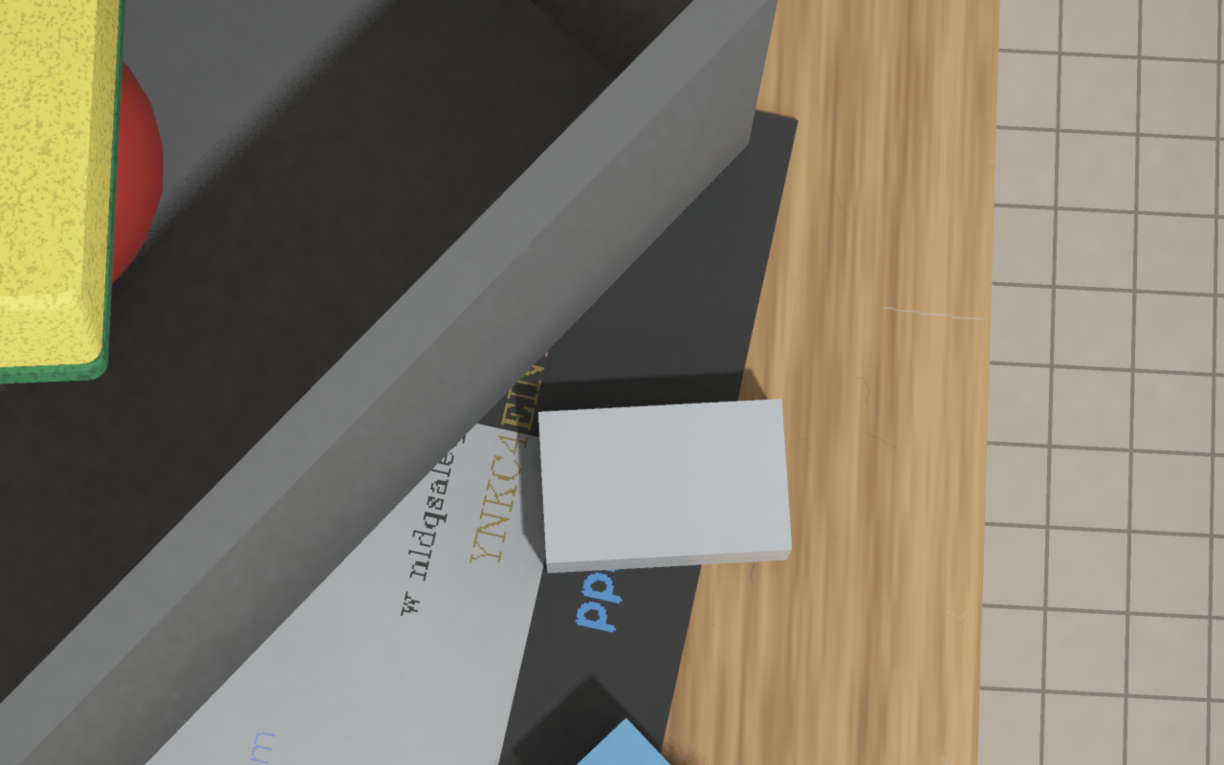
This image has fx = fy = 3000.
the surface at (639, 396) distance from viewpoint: 27.6 in
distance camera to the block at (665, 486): 26.7 in
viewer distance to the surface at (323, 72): 28.1 in
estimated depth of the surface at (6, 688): 27.0 in
